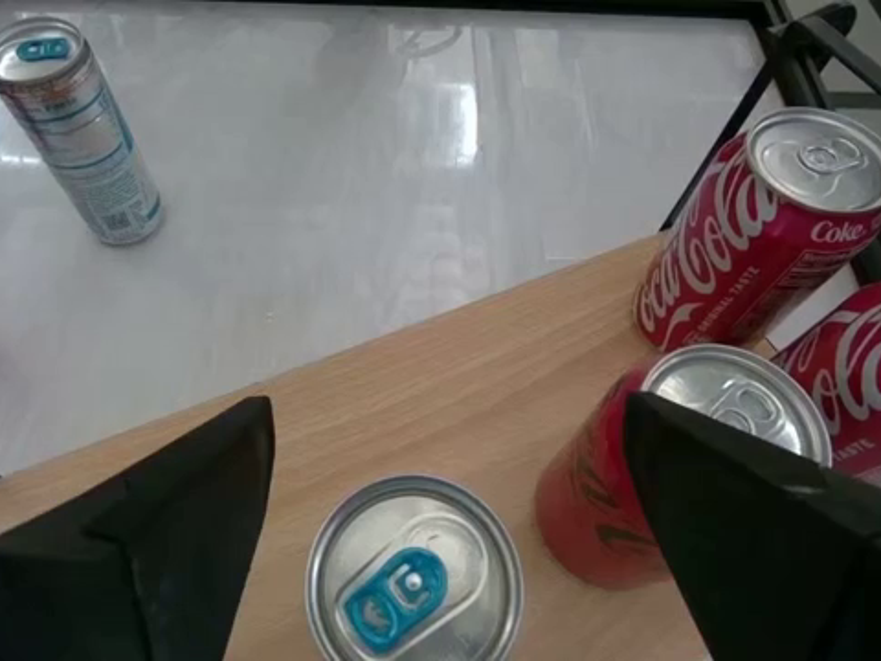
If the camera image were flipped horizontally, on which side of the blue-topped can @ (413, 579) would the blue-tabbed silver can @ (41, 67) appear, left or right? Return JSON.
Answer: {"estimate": "right"}
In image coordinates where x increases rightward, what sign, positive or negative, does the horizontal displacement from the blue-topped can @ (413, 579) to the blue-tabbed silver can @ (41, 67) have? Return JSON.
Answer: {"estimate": "negative"}
